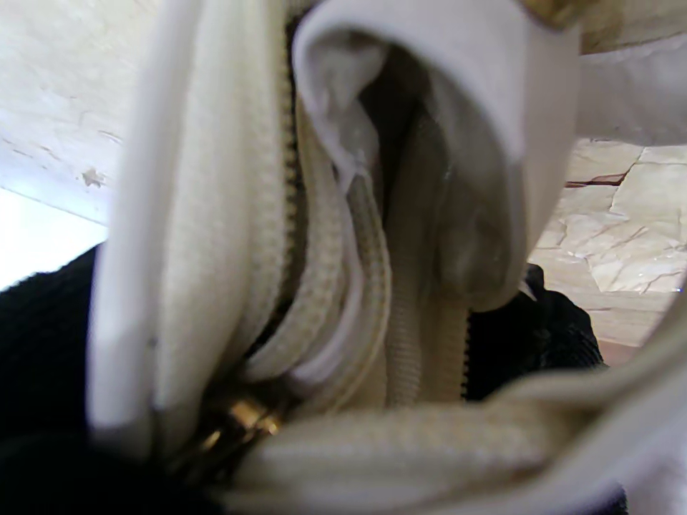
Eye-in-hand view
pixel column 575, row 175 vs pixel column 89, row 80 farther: pixel column 89, row 80
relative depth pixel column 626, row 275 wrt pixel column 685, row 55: 116 mm
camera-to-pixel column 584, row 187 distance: 136 mm
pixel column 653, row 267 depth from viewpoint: 177 mm
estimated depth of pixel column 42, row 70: 188 mm
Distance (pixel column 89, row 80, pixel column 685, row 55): 217 mm
